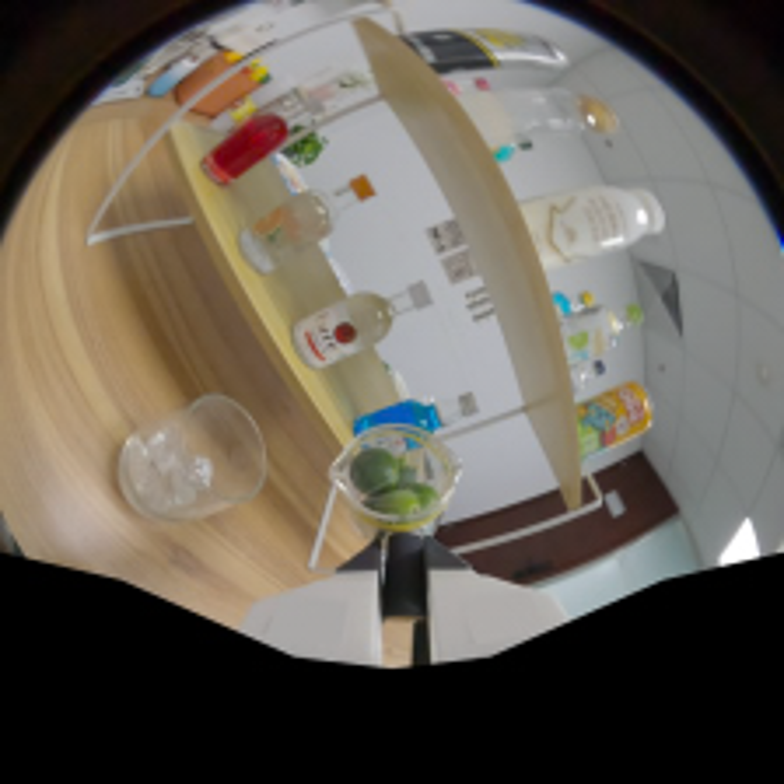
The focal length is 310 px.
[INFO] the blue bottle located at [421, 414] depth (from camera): 9 inches
